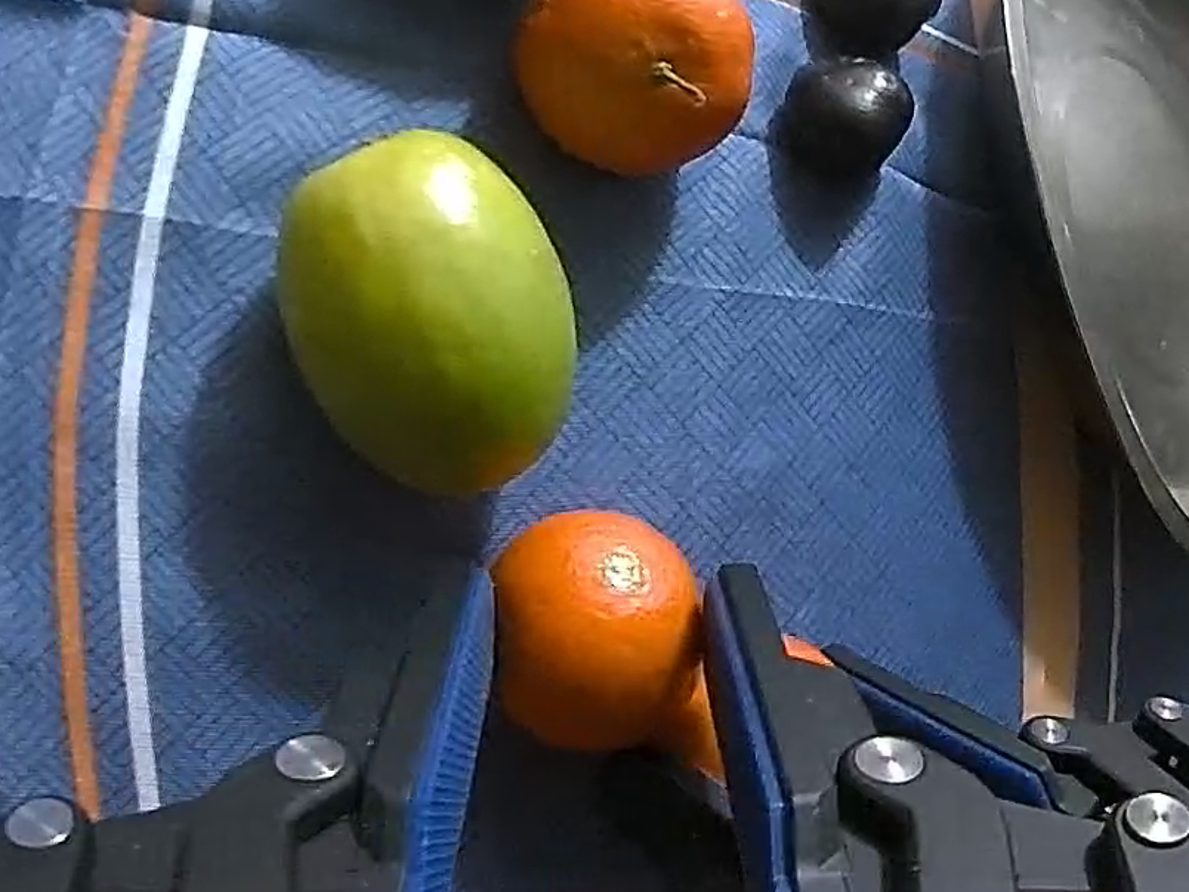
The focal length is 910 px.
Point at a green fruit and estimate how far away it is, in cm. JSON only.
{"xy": [419, 277], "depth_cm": 11.0}
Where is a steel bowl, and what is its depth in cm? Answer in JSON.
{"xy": [1149, 110], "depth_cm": 26.4}
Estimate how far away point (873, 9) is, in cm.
18.3
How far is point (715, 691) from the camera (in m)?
0.106
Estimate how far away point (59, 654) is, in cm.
11.1
